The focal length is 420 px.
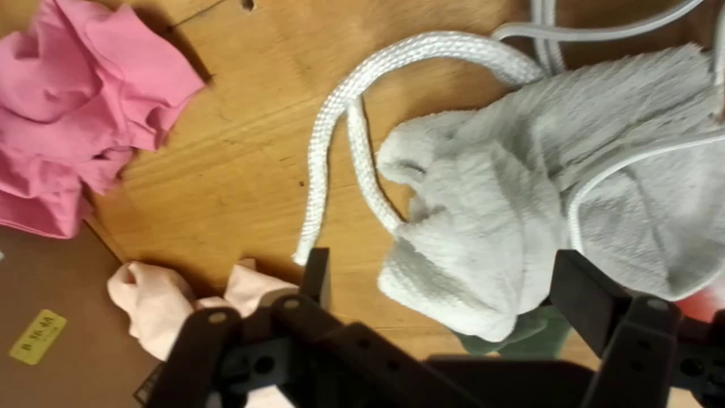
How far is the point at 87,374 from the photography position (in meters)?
0.438

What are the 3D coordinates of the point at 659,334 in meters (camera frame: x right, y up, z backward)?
(0.068, -0.029, -0.095)

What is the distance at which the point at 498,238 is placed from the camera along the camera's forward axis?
8.32 inches

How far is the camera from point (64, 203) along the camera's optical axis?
0.427 meters

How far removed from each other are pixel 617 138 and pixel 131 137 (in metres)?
0.357

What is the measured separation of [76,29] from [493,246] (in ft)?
1.079

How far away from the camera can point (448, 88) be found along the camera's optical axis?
0.261m

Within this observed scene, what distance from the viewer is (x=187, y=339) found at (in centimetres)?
9.9

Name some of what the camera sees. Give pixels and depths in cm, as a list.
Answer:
- grey-white cloth [481, 226]: 21.2 cm

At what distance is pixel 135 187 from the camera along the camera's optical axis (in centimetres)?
41.3

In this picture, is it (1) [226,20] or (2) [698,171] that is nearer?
(2) [698,171]

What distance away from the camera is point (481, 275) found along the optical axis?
8.50 inches

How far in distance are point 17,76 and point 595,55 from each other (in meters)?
0.395

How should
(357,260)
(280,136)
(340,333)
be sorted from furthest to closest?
(357,260) → (280,136) → (340,333)

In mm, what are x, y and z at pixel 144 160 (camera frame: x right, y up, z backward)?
(-204, 43, -387)

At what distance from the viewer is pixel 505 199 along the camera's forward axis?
0.208 metres

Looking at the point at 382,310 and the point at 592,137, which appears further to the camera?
the point at 382,310

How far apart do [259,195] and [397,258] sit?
180 mm
